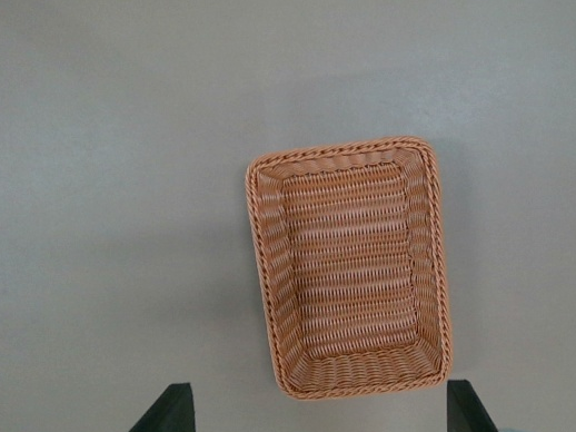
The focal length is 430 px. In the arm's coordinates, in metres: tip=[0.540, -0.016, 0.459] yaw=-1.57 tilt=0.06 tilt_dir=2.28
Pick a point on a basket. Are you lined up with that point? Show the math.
Basket: at (345, 216)
Spot straight below the gripper: (354, 224)
Offset right in the image: about -0.013 m
Offset up in the image: about 0.012 m
Image right, in the arm's axes = (cos(yaw), sin(yaw)) = (cos(-1.57), sin(-1.57)) = (0.001, -1.000)
Image up, in the arm's axes = (-sin(yaw), cos(yaw)) = (1.000, 0.001)
Move = offset right * image right + offset up * image up = -0.013 * (0.001, -1.000) + 0.012 * (1.000, 0.001) = (0.012, 0.013) m
Target = tip + move = (0.540, -0.016) + (0.012, 0.013) = (0.552, -0.003) m
Distance to move = sqrt(0.012^2 + 0.013^2) = 0.018 m
Lined up (within 0.02 m)? 0.018 < 0.02, so yes
